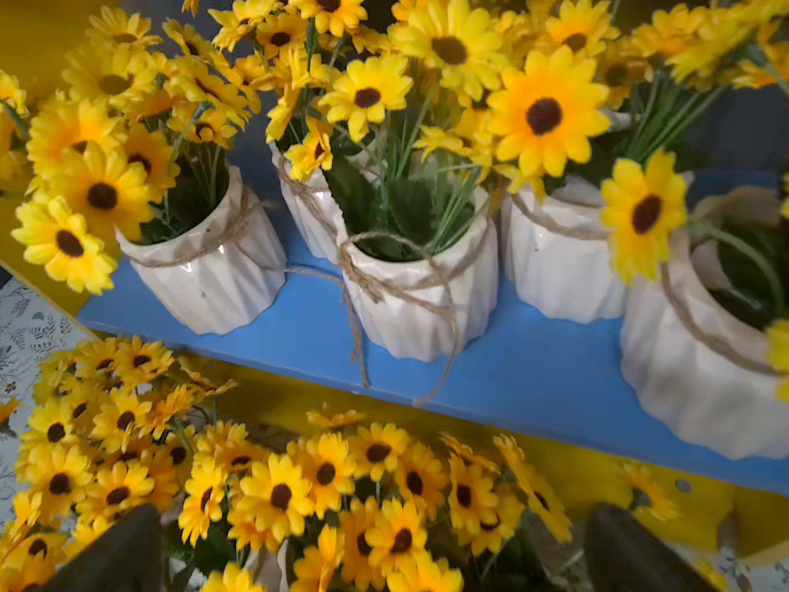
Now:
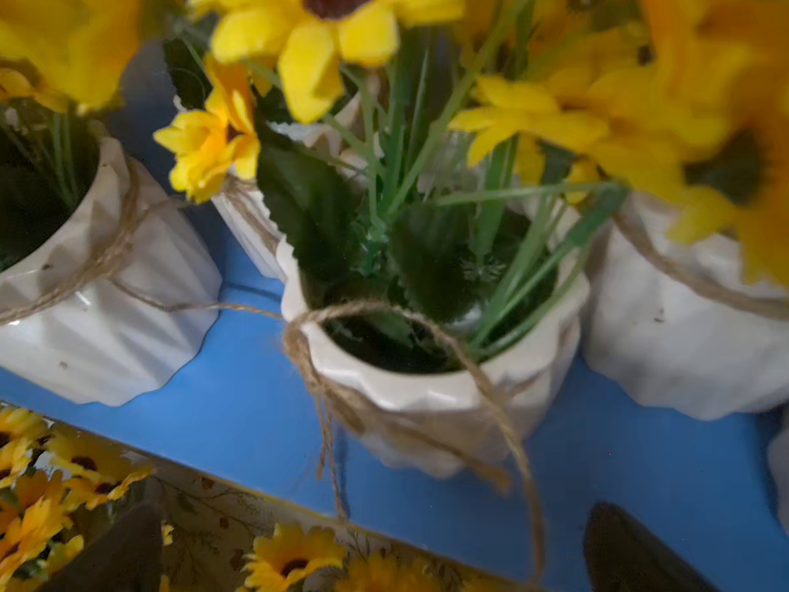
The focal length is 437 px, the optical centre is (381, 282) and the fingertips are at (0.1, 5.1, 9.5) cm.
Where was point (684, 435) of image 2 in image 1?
[575, 333]
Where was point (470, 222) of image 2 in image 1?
[430, 195]
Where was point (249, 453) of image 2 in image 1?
[307, 355]
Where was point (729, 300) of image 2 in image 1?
[562, 231]
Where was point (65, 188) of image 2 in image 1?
[210, 195]
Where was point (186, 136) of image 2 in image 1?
[295, 155]
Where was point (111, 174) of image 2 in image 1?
[237, 184]
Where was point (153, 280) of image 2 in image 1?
[255, 248]
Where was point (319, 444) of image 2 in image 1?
[352, 343]
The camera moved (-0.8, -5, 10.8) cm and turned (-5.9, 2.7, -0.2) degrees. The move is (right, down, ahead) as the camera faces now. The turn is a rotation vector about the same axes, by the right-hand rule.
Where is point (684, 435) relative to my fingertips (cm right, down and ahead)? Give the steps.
Same point in image 1: (575, 333)
Lens distortion: small
With the camera's turn undone = (575, 333) rotated by (5.9, -2.7, 0.2) degrees = (550, 288)
Disparity in y = 288 − 435 = -147 px
Pixels from centre = 288 − 282 = 6 px
Depth = (focal length × move down − pixels from centre × move ahead) ÷ disparity = (437 × (-5) − 6 × 10.8) ÷ (-147) = (-2185 − 64.8) ÷ (-147) = -2249.8 ÷ (-147) = 15.3 cm
Right of the camera ≈ 10.7 cm
Down from the camera ≈ 5.0 cm
Offset = (right, down, depth) − fingertips = (10.7, 5.0, 15.3) − (0.1, 5.1, 9.5) = (10.6, -0.1, 5.8) cm
Would the fingertips close on that exact spot? no
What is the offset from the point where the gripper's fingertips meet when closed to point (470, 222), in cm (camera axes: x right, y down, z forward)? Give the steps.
Same point in image 1: (430, 195)
Lens distortion: small, but non-square pixels can throw off triangulation
Depth ≈ 10.9 cm
Right of the camera = (x − centre x) × depth ÷ focal length = (470 − 381) × 10.9 ÷ 437 = 2.2 cm
Down from the camera = (y − centre y) × depth ÷ focal length = (222 − 282) × 10.9 ÷ 437 = -1.5 cm
Offset = (right, down, depth) − fingertips = (2.2, -1.5, 10.9) − (0.1, 5.1, 9.5) = (2.1, -6.6, 1.4) cm
Would the fingertips close on that exact spot? no
